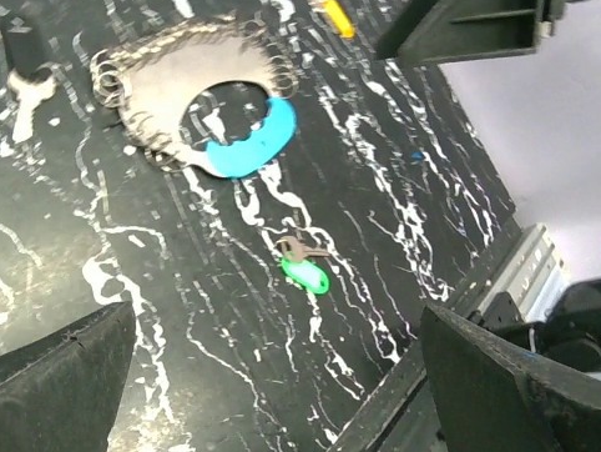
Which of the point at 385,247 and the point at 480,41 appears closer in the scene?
the point at 480,41

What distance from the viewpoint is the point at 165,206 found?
33.3cm

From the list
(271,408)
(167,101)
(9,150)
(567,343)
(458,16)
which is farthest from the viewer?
(567,343)

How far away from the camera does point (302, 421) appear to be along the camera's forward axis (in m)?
0.346

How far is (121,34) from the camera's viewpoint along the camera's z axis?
0.358 meters

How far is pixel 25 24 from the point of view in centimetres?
31.1

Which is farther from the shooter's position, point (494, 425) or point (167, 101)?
point (167, 101)

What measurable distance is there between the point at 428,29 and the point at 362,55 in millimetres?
277

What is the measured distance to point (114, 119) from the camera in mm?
331

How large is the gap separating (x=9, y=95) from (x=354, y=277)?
0.293 metres

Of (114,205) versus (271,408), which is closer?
(114,205)

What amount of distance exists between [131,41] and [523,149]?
0.550 meters

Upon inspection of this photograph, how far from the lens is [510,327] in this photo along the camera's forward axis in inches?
19.98

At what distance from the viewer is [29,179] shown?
0.280 metres

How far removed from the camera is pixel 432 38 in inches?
12.08

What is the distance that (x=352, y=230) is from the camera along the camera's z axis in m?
0.455

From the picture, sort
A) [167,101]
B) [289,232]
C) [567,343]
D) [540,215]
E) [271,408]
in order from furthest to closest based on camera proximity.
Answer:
1. [540,215]
2. [567,343]
3. [289,232]
4. [167,101]
5. [271,408]

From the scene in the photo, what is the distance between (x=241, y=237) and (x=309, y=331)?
3.57 inches

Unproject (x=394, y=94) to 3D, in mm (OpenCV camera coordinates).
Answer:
(110, -154, 589)

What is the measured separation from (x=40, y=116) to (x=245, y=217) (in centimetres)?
15.4

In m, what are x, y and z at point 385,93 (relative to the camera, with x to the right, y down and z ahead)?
(0.098, -0.152, 0.576)

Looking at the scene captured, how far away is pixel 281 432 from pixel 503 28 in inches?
11.77

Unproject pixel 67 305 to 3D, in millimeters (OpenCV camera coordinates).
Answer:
(-132, 45, 269)
